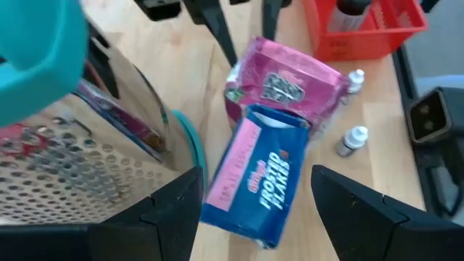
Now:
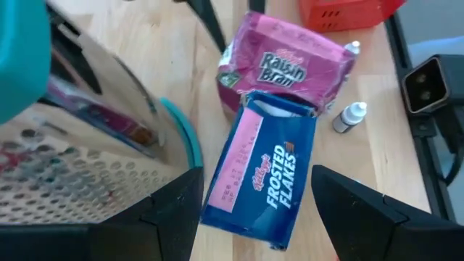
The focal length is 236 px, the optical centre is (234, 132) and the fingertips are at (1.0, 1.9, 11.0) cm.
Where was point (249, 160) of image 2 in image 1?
[246, 165]
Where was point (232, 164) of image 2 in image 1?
[230, 168]
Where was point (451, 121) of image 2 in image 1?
[453, 151]
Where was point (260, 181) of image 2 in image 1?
[256, 184]
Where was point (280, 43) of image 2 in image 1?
[283, 65]
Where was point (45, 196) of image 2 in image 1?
[61, 181]
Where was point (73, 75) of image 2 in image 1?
[98, 80]
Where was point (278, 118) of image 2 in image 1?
[274, 129]
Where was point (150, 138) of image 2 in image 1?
[160, 144]
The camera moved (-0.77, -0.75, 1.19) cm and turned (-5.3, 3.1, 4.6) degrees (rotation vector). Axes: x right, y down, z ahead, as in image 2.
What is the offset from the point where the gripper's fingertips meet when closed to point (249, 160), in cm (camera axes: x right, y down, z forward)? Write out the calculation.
Same point in image 1: (246, 165)
Lens distortion: small
Without the rotation = (246, 165) rotated by (5.3, -3.1, -4.6) degrees = (235, 142)
Disparity in y = 142 − 160 = -18 px
Pixels from centre = 142 − 132 = 10 px
Depth = (focal length × move down − pixels from centre × move ahead) ÷ disparity = (236 × (-0.75) − 10 × 1.19) ÷ (-18) = (-177 − 11.9) ÷ (-18) = -188.9 ÷ (-18) = 10.5 cm
Right of the camera = (x − centre x) × depth ÷ focal length = (249 − 234) × 10.5 ÷ 236 = 0.7 cm
Down from the camera = (y − centre y) × depth ÷ focal length = (160 − 132) × 10.5 ÷ 236 = 1.2 cm
From the fingertips = (right, down, depth) − fingertips = (0.7, 1.2, 10.5) − (1.0, 1.9, 11.0) = (-0.3, -0.7, -0.5) cm
Between the fingers? yes
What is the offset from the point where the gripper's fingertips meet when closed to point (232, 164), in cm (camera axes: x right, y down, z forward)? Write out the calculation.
Same point in image 1: (230, 168)
Lens distortion: small
Without the rotation = (230, 168) rotated by (5.3, -3.1, -4.6) degrees = (219, 147)
Disparity in y = 147 − 164 = -17 px
Pixels from centre = 147 − 132 = 15 px
Depth = (focal length × move down − pixels from centre × move ahead) ÷ disparity = (236 × (-0.75) − 15 × 1.19) ÷ (-17) = (-177 − 17.85) ÷ (-17) = -194.85 ÷ (-17) = 11.5 cm
Right of the camera = (x − centre x) × depth ÷ focal length = (232 − 234) × 11.5 ÷ 236 = -0.1 cm
Down from the camera = (y − centre y) × depth ÷ focal length = (164 − 132) × 11.5 ÷ 236 = 1.6 cm
From the fingertips = (right, down, depth) − fingertips = (-0.1, 1.6, 11.5) − (1.0, 1.9, 11.0) = (-1.1, -0.3, 0.5) cm
Between the fingers? maybe
